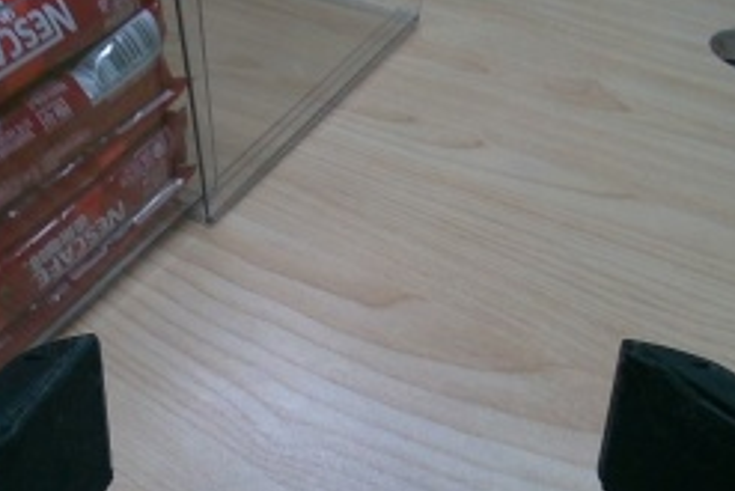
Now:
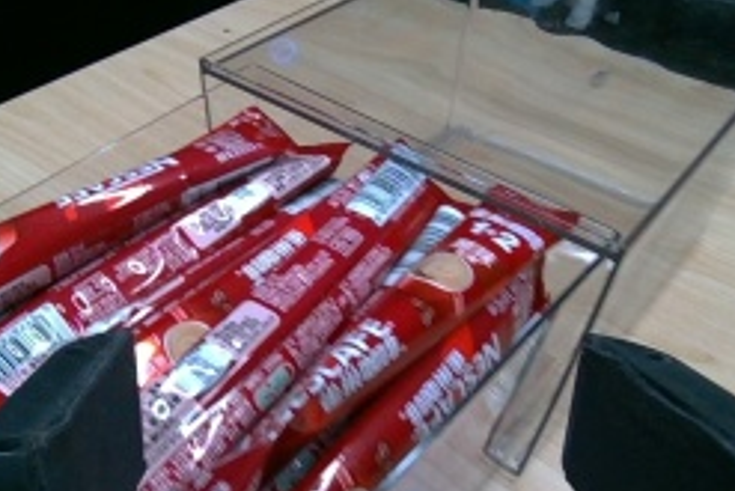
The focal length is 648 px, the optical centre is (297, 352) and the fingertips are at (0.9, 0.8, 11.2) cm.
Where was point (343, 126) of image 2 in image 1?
out of view
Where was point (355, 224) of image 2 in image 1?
out of view
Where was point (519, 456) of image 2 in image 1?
[208, 206]
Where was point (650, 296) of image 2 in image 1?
[358, 74]
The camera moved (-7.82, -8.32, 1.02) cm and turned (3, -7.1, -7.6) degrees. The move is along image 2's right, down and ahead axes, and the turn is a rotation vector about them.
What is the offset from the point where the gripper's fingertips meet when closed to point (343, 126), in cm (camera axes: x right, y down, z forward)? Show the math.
Match in image 1: out of view, so can't triangulate
Depth ≈ 20.4 cm
Right of the camera = (x - centre x) * depth / focal length = (343 - 297) * 20.4 / 648 = 1.4 cm
Down from the camera = (y - centre y) * depth / focal length = (126 - 352) * 20.4 / 648 = -7.1 cm
From the fingertips = (right, down, depth) - fingertips = (1.4, -7.1, 20.4) - (0.9, 0.8, 11.2) = (0.5, -7.9, 9.2) cm
Between the fingers? no
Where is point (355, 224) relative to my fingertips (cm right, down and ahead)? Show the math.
Match in image 1: out of view, so can't triangulate
Depth ≈ 17.6 cm
Right of the camera = (x - centre x) * depth / focal length = (355 - 297) * 17.6 / 648 = 1.6 cm
Down from the camera = (y - centre y) * depth / focal length = (224 - 352) * 17.6 / 648 = -3.5 cm
From the fingertips = (right, down, depth) - fingertips = (1.6, -3.5, 17.6) - (0.9, 0.8, 11.2) = (0.7, -4.3, 6.4) cm
Between the fingers? no
